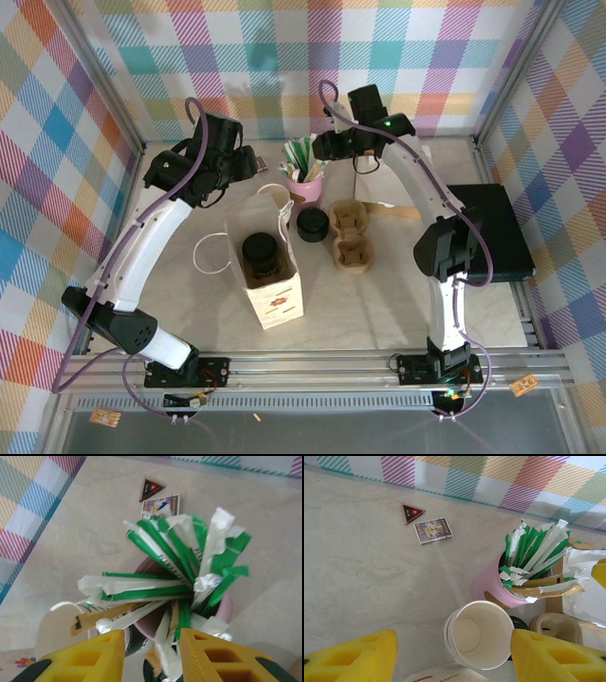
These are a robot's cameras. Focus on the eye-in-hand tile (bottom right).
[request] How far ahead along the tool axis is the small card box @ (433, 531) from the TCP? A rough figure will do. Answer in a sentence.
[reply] The fingertips would come level with the small card box @ (433, 531) after a forward move of 40 centimetres.
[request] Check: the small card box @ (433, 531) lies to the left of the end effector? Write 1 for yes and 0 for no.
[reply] 1
